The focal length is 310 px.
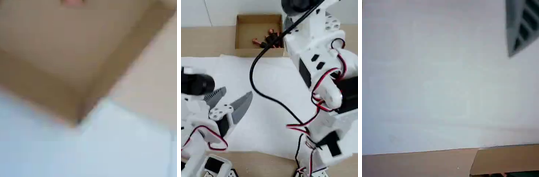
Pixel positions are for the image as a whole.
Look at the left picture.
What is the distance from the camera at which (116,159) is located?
47.2cm

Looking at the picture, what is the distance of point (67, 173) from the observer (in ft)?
1.507

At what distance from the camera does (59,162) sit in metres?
0.471

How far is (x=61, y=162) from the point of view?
1.546 ft

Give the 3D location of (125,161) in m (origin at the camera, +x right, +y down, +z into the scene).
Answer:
(0.056, 0.109, 0.470)

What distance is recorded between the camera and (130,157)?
18.67 inches

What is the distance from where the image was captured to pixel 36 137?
1.636ft

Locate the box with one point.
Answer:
[117,48]

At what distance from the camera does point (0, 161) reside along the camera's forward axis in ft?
1.555

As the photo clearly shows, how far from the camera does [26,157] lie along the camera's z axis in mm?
477
